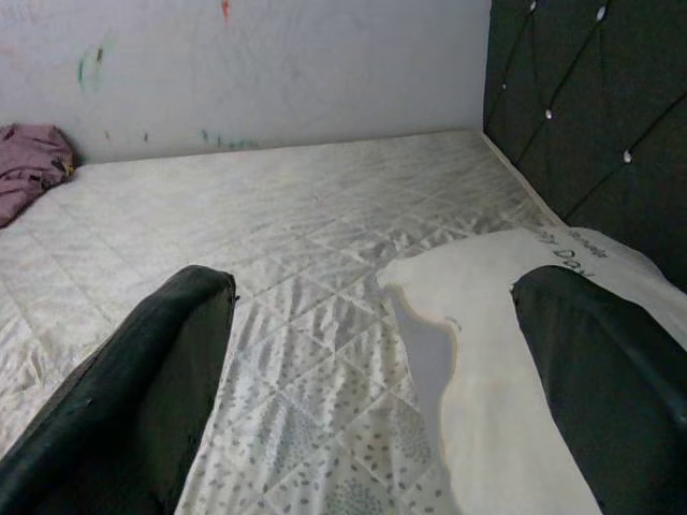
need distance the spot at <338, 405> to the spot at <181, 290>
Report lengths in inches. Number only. 19.2
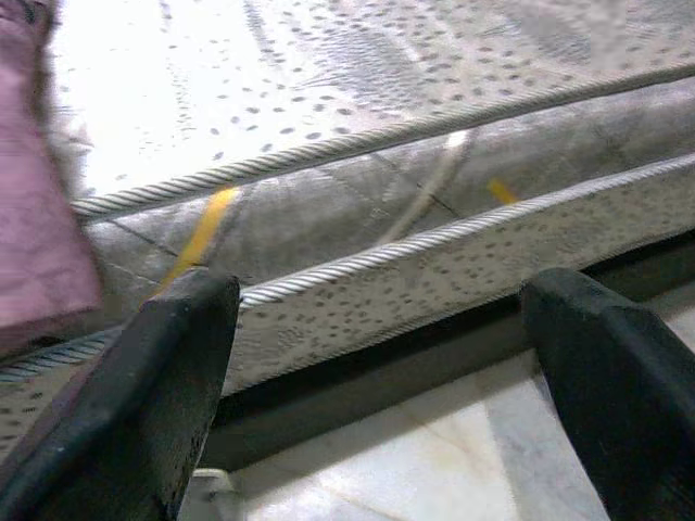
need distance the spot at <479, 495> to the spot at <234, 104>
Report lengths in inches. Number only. 20.2
